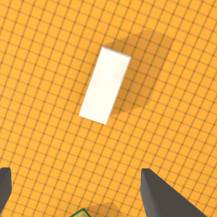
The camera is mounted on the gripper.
Operator: Who is nearer to the camera, the block at (104, 85) or the surface at (53, 180)? Answer in a sentence.
Robot: The block at (104, 85) and the surface at (53, 180) differ in depth, and the closer of them is the block at (104, 85).
Operator: From the camera's point of view, is the surface at (39, 22) more than 22 centimeters away? (yes/no)
Robot: Yes
Operator: How far do you reckon the block at (104, 85) is from the surface at (53, 180)? Round it. Answer in a sentence.
Robot: In the real scene, the block at (104, 85) and the surface at (53, 180) are separated by 15 centimeters, point to point.
Operator: What's the depth of the surface at (170, 158) in this frame? Round it. Answer in a sentence.
Robot: The camera sees the surface at (170, 158) at a depth of 41 centimeters.
Operator: What's the depth of the surface at (37, 138) in this frame? Round it. Answer in a sentence.
Robot: The depth of the surface at (37, 138) is 40 centimeters.
Operator: how far apart the surface at (39, 22) and the surface at (37, 138)
Round it. Answer in a sentence.
Robot: The actual distance between the surface at (39, 22) and the surface at (37, 138) is close to 15 centimeters.
